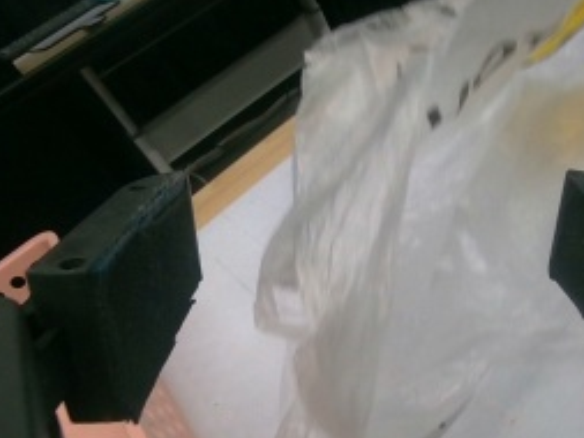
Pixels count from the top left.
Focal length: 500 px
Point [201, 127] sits 67.6 inches from the camera.
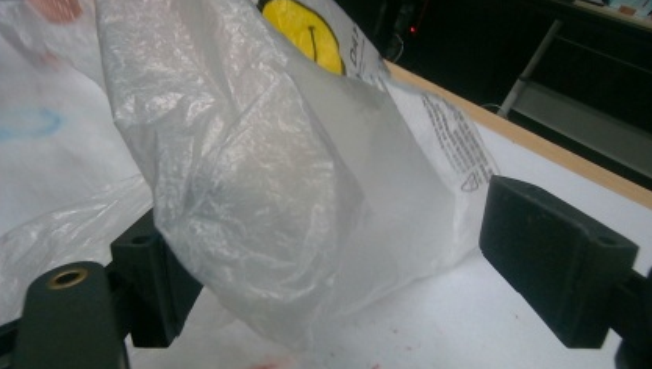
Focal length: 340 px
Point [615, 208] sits 13.3 inches from the camera.
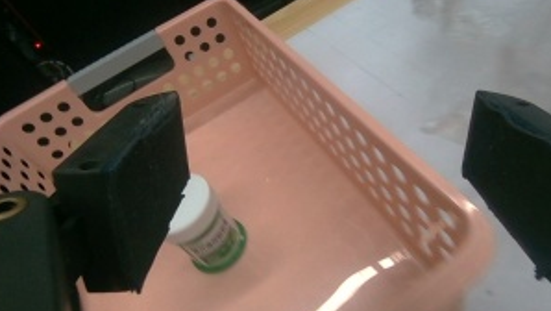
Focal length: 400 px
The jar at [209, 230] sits 9.2 inches from the camera.
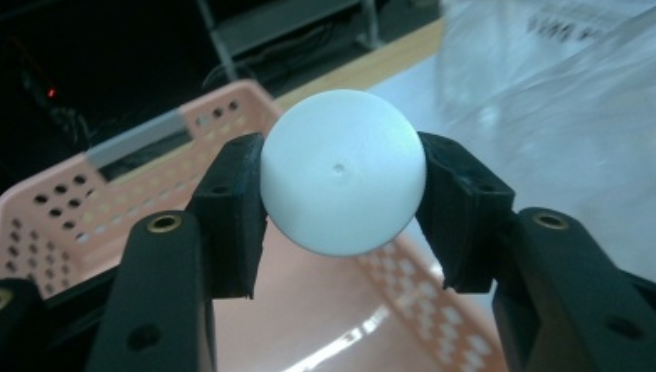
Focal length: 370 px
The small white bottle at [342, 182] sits 3.7 inches from the camera.
